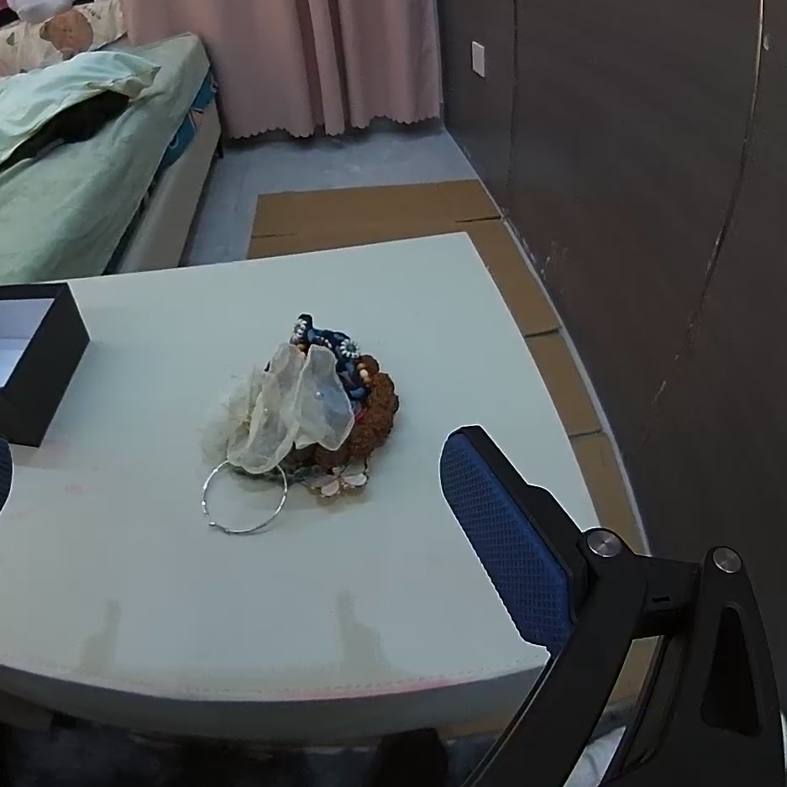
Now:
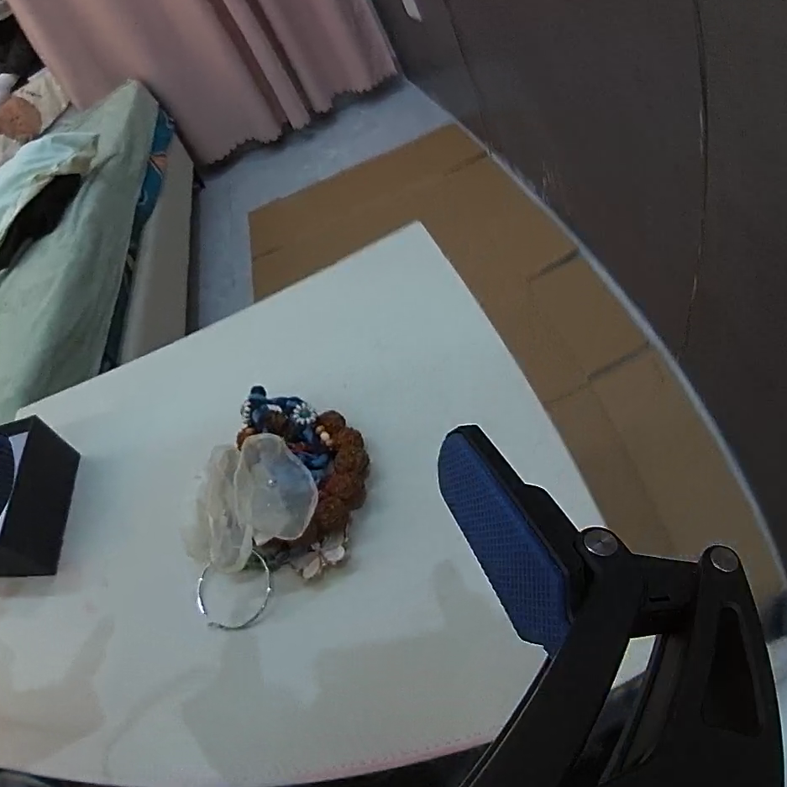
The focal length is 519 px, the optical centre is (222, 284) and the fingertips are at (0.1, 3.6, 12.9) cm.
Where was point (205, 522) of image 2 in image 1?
[235, 420]
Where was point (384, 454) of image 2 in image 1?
[407, 409]
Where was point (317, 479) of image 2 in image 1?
[353, 406]
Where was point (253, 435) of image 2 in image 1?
[309, 348]
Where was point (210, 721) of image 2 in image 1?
[202, 624]
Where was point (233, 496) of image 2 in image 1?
[279, 399]
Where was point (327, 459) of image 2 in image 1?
[364, 392]
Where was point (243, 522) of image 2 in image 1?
[287, 422]
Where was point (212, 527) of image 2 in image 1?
[241, 426]
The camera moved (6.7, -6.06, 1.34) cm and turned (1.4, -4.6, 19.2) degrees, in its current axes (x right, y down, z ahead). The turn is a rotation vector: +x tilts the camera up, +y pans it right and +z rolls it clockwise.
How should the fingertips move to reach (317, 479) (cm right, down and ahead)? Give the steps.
Match in image 1: (353, 406)
Lens distortion: small
Without the rotation = (353, 406) rotated by (-1.4, 4.6, -19.2) degrees = (435, 364)
Disparity in x = 435 − 317 = 118 px
Pixels from centre = 435 − 222 = 213 px
Depth = (focal length × move right − pixels from centre × move ahead) ÷ disparity = (519 × 6.7 − 213 × 1.34) ÷ 118 = (3477.3 − 285.42) ÷ 118 = 3191.88 ÷ 118 = 27.0 cm
Right of the camera ≈ 5.2 cm
Down from the camera ≈ 10.8 cm
Offset = (right, down, depth) − fingertips = (5.2, 10.8, 27.0) − (0.1, 3.6, 12.9) = (5.1, 7.2, 14.1) cm
Would closing now pinch that exact spot? no
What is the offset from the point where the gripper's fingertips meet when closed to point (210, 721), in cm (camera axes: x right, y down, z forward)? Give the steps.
Match in image 1: (202, 624)
Lens distortion: too large to triangulate
Estimated depth ≈ 19.8 cm
Right of the camera ≈ -0.7 cm
Down from the camera ≈ 22.7 cm
Offset = (right, down, depth) − fingertips = (-0.7, 22.7, 19.8) − (0.1, 3.6, 12.9) = (-0.8, 19.1, 6.9) cm
Would closing now pinch that exact spot? no
